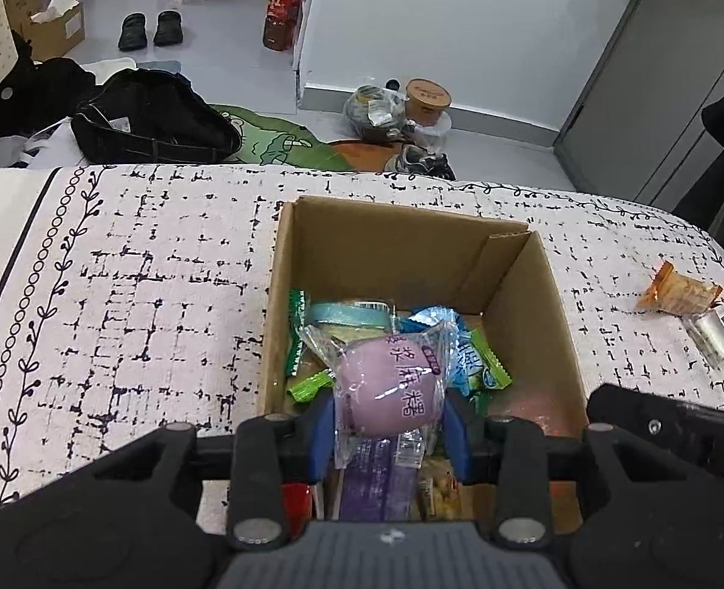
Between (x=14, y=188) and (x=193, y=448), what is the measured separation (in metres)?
0.397

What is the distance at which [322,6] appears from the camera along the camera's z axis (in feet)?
3.592

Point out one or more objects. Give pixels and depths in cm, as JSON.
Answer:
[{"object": "patterned bedspread", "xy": [121, 280], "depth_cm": 30.0}, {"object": "purple round sweet", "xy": [388, 389], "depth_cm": 14.1}, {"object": "black bag", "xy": [151, 122], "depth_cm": 83.6}, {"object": "open cardboard box", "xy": [395, 216], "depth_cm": 26.3}]

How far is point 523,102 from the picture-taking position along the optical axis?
136.8 centimetres

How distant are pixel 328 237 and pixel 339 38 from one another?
115.0cm

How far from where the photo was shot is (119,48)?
52.85 inches

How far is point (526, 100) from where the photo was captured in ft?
4.472

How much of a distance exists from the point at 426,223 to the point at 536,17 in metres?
1.257

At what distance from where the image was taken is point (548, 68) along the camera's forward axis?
1.257 m

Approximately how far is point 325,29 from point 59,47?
104.1 centimetres

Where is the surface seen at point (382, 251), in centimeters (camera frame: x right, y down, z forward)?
(1.3, -2.7, 28.4)

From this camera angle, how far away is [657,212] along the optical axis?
50.0 centimetres

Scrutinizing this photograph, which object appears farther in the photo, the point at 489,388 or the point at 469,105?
the point at 469,105

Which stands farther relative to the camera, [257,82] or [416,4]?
[257,82]

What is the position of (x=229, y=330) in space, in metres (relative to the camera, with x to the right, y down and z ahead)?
(-0.088, 0.024, 0.293)

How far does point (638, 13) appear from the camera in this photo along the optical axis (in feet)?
3.329

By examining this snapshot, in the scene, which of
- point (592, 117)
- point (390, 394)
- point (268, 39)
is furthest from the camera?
point (268, 39)

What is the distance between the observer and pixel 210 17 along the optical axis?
162.2 cm
